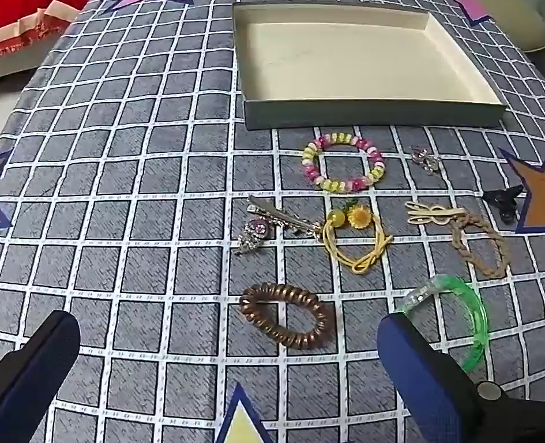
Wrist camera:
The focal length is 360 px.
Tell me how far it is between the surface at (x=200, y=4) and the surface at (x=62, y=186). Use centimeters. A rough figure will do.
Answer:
Approx. 36 centimeters.
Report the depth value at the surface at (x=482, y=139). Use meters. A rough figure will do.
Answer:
Approx. 0.33 meters.
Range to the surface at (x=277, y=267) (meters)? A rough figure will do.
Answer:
Approx. 0.25 meters.
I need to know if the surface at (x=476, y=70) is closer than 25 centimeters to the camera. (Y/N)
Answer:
N.
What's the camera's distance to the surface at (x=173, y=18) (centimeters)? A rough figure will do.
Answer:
Approx. 44 centimeters.
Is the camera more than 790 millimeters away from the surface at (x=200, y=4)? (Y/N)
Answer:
N.
